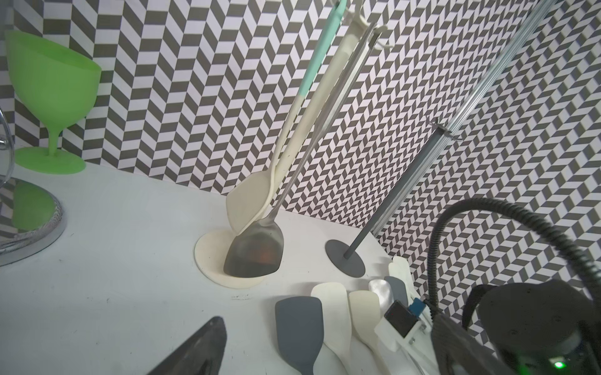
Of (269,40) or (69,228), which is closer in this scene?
(69,228)

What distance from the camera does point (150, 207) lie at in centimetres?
40.2

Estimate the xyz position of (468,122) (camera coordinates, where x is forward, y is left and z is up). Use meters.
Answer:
(0.769, -0.557, 0.264)

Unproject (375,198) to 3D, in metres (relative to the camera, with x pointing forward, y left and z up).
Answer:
(0.858, -0.243, 0.003)

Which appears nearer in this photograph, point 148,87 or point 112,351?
point 112,351

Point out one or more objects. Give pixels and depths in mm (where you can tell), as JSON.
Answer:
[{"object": "steel turner", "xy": [256, 249]}, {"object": "cream hanging spatula", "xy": [247, 204], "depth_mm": 334}]

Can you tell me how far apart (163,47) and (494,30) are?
2.959ft

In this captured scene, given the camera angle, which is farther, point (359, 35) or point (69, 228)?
point (69, 228)

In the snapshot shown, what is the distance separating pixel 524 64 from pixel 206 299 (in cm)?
105.7

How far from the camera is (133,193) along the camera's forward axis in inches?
16.04

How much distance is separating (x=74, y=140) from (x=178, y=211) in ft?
0.680

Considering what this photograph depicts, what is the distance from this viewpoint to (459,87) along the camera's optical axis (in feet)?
2.380

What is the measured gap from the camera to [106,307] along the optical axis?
0.255 m

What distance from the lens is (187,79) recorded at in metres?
0.407

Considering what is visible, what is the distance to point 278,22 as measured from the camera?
0.421 m

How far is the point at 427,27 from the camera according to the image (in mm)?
556

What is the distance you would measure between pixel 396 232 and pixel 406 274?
0.276 m

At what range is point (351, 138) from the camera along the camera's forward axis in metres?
0.652
